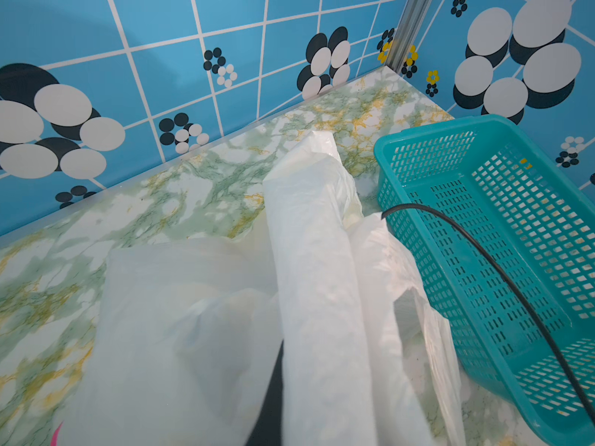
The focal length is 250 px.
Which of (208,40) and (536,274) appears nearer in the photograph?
(208,40)

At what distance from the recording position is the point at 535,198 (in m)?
0.390

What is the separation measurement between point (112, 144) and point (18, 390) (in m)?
0.304

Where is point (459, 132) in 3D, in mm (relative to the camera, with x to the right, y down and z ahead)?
(260, -137, 402)

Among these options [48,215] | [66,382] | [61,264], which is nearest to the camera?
[66,382]

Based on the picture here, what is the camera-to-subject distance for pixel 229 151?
45.5 cm

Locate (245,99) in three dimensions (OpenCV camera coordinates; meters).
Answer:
(-0.101, -0.224, 0.468)

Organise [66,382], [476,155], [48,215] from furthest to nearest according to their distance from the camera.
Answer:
[476,155] → [48,215] → [66,382]

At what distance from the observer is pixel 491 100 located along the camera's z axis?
1.773 ft

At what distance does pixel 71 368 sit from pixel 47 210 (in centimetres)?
24.1

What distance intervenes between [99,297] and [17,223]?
7.68 inches

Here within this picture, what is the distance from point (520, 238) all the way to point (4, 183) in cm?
77.0

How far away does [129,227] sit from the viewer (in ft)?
1.233

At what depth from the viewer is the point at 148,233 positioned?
14.77 inches

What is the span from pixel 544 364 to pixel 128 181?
653 millimetres

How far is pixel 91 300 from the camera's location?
1.083 ft

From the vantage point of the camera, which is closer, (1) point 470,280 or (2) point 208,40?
(2) point 208,40

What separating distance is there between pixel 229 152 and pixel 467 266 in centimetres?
43.5

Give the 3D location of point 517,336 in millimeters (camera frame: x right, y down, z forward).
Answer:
(303, 146, 362)

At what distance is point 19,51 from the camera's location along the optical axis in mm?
250

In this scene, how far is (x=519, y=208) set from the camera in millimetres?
412

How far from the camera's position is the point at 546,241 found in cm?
38.8

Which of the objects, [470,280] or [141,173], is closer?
[470,280]
